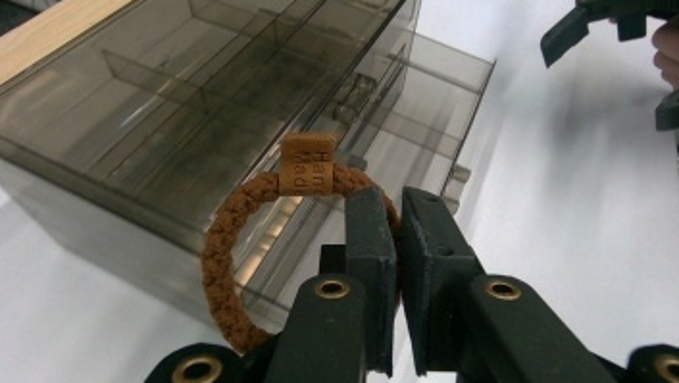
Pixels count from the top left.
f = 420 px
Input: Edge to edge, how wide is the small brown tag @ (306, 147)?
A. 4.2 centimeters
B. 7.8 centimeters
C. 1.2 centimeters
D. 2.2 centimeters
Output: C
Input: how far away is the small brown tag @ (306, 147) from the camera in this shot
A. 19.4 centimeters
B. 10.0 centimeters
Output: B
